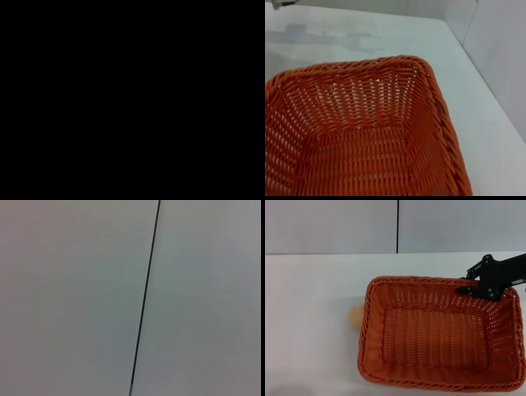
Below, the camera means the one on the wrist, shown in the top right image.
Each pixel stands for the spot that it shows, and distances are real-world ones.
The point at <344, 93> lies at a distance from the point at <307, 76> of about 5.4cm.
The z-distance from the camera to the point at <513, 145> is 41.2cm.
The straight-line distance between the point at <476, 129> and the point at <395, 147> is 16.0cm.
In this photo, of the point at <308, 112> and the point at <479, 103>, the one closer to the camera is the point at <308, 112>.
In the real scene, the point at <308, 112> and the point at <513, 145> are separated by 32.6cm, point to point.
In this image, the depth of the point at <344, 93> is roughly 33.6cm.
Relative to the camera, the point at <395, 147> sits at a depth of 35.8cm.
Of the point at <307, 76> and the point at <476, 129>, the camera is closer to the point at <307, 76>.
